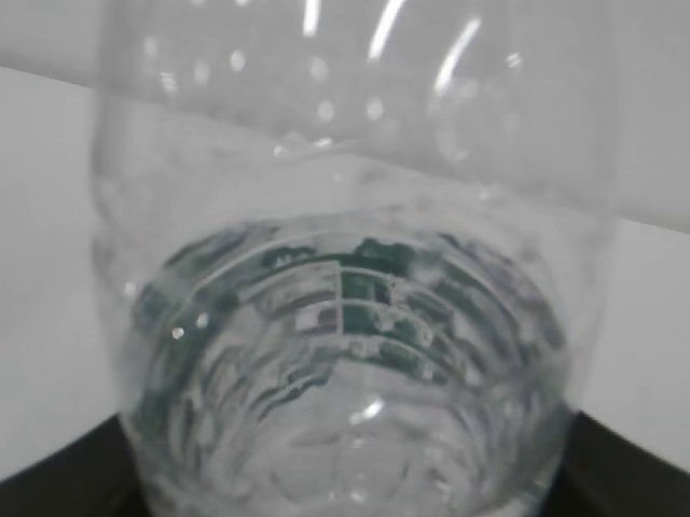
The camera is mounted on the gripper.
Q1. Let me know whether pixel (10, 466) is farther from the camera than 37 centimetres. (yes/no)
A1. no

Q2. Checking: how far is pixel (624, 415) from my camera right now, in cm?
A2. 25.3 centimetres

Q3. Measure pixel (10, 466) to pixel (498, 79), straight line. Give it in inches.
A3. 15.2 inches

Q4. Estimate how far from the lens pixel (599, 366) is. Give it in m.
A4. 0.279 metres

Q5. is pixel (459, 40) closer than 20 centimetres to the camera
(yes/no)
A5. no

